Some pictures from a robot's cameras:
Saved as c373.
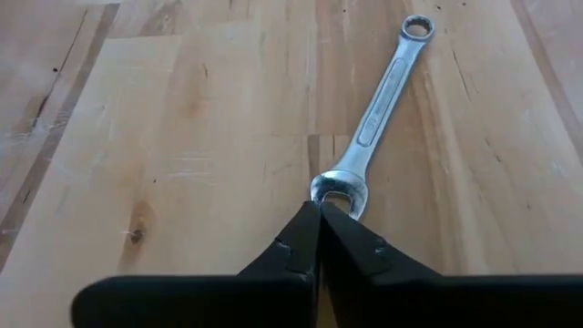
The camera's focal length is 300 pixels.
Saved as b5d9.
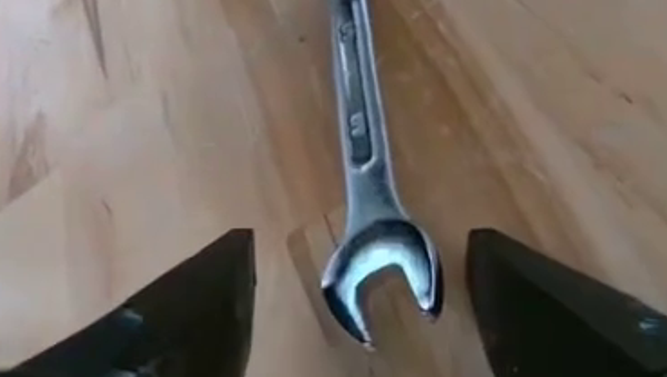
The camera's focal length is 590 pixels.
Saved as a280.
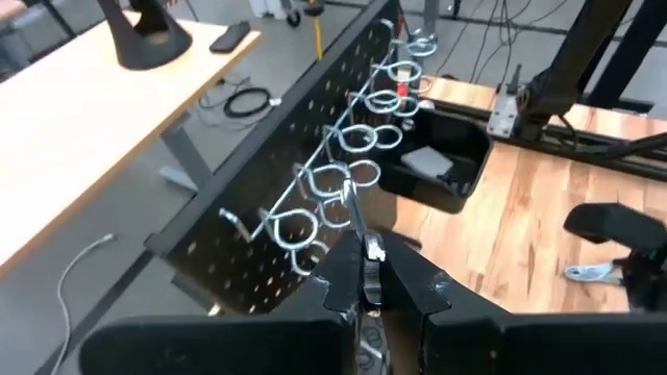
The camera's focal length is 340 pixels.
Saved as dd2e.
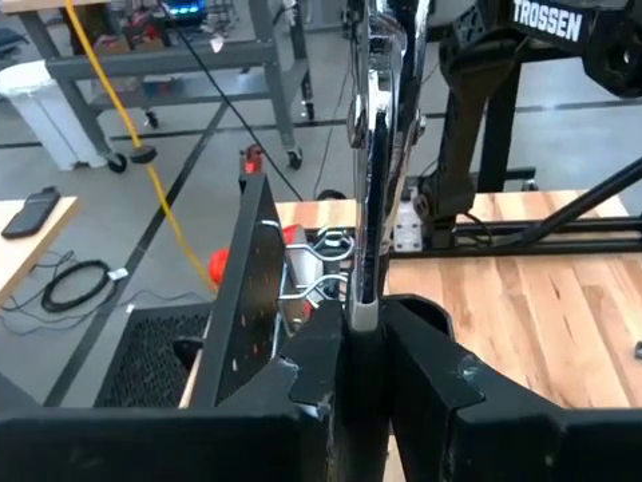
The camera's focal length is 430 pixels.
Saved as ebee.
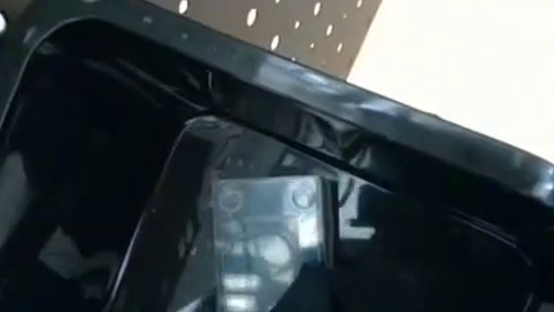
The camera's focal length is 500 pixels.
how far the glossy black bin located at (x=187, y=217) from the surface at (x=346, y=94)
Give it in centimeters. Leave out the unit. 7.5
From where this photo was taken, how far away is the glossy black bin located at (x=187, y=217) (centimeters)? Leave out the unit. 14.8
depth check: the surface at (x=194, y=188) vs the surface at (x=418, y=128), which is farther surface at (x=194, y=188)
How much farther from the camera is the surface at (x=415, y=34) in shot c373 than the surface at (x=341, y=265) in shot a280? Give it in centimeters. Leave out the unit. 7.3
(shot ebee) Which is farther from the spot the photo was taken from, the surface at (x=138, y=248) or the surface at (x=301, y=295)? surface at (x=138, y=248)
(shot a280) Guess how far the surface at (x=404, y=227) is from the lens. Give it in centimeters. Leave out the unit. 66.1
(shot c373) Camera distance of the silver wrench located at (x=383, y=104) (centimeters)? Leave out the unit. 13.2
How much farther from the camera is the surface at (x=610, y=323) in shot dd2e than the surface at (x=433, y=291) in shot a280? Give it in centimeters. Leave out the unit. 59.5
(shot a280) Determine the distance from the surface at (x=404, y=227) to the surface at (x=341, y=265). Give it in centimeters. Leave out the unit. 59.9
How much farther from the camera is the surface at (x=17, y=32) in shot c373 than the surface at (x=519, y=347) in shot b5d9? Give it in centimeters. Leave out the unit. 9.0
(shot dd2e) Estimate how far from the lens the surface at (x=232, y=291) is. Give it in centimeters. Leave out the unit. 22.7
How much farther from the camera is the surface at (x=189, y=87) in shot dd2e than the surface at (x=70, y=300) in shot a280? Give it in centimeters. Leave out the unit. 111.4
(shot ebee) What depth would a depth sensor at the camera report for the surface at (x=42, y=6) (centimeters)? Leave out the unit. 10.3
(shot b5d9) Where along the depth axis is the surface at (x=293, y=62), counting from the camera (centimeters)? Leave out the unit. 14.5
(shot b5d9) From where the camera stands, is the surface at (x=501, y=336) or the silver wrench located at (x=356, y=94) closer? surface at (x=501, y=336)
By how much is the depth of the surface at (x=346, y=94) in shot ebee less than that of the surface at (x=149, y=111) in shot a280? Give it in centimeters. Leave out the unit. 85.4
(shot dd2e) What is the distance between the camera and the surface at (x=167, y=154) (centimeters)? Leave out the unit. 299.1
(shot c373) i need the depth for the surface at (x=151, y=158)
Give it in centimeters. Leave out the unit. 13.1
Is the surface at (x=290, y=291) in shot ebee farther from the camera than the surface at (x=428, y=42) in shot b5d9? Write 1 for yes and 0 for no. 0
